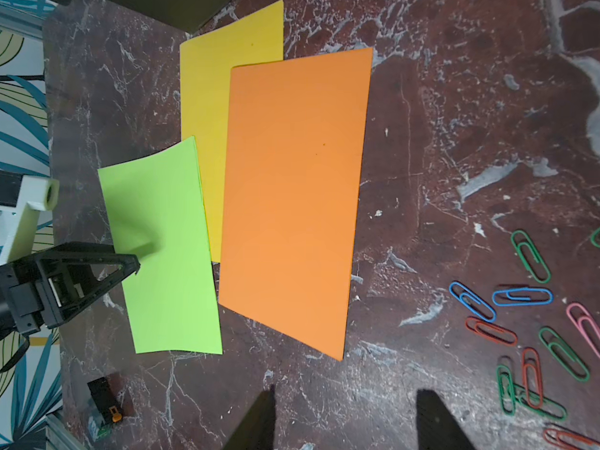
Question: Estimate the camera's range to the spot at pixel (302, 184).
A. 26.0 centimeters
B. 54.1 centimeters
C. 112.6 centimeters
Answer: A

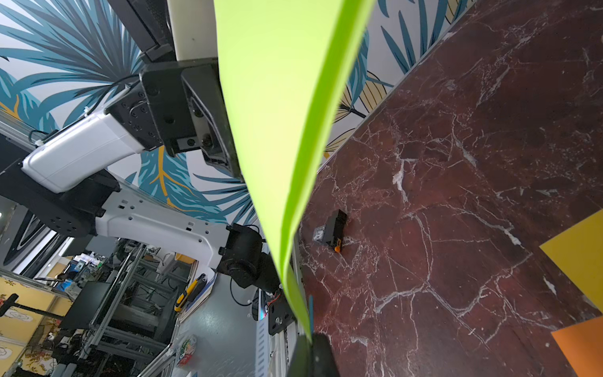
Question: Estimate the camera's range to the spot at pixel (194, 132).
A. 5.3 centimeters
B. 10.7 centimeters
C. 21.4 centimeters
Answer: C

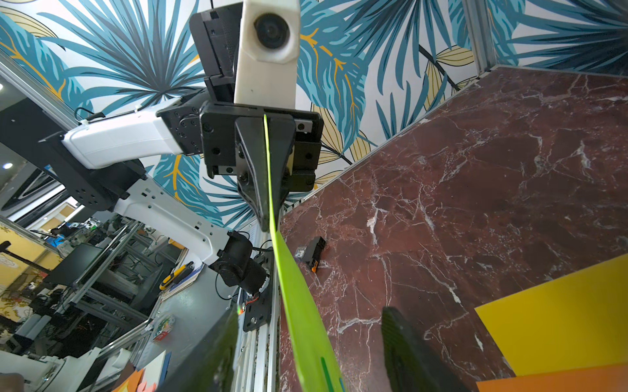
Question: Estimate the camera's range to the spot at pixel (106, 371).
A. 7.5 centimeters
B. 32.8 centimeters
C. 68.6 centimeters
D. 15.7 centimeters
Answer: C

